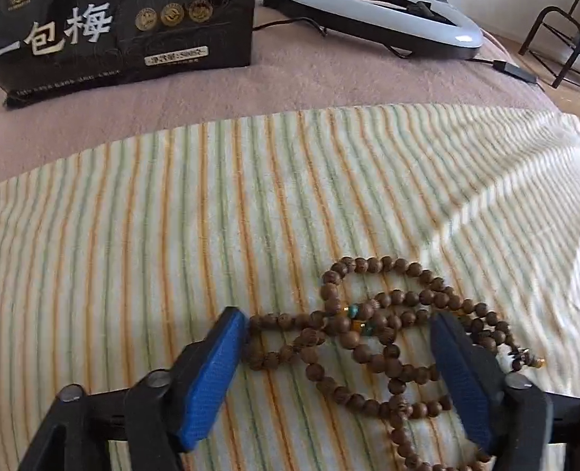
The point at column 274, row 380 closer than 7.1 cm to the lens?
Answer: no
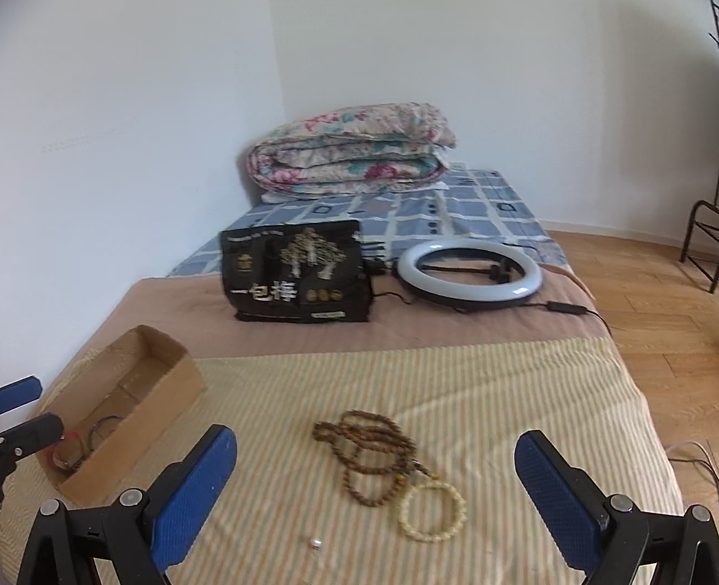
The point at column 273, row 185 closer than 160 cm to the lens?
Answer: yes
